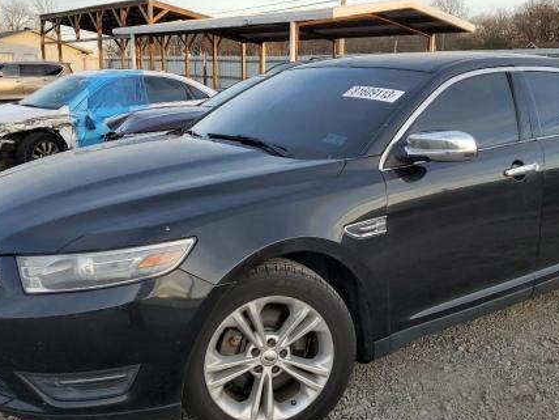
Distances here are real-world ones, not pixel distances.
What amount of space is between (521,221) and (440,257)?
0.65 metres

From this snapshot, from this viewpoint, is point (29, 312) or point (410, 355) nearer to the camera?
point (29, 312)

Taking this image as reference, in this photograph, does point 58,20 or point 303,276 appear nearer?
point 303,276

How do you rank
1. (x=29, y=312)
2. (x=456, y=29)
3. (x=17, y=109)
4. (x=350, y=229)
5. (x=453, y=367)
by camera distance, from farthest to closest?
1. (x=456, y=29)
2. (x=17, y=109)
3. (x=453, y=367)
4. (x=350, y=229)
5. (x=29, y=312)

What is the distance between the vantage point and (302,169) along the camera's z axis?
9.59 feet

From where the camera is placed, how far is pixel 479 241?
333cm

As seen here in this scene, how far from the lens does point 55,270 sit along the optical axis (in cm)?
241

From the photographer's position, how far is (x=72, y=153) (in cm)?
370

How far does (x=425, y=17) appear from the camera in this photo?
17651 mm

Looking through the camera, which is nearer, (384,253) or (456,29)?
(384,253)

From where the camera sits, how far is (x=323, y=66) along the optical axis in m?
4.03

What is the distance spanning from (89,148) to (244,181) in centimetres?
142

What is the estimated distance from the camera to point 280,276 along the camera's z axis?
266 cm

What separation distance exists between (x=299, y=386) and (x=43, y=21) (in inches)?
1455

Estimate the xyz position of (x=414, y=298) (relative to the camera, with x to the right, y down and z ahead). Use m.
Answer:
(0.65, 0.43, 3.12)

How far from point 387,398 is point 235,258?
1.20 meters

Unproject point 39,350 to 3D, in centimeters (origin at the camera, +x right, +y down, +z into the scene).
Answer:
(-87, 51, 239)

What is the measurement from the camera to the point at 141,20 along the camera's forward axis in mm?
32481

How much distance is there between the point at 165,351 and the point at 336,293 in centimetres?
80

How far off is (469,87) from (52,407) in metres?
2.54

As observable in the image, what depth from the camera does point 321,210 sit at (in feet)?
9.12

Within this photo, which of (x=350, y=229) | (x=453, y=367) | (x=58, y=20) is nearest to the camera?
(x=350, y=229)

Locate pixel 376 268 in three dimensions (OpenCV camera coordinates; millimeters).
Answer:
(443, 267, 2937)
